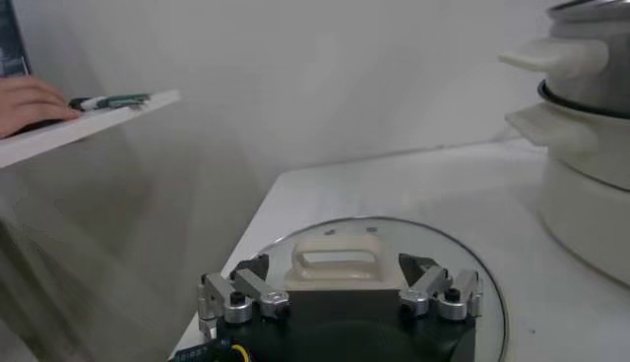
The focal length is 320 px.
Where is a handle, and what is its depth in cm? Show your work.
Location: (567, 58)
Edge pixels: (499, 58), (608, 58)
Apparent size = 608 - 499 = 109 px
Physical size: about 8.4 cm
Depth = focal length * physical size / apparent size = 320 * 8.4 / 109 = 24.7 cm
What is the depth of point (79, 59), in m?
0.66
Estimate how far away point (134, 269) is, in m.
0.88
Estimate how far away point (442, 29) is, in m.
0.54
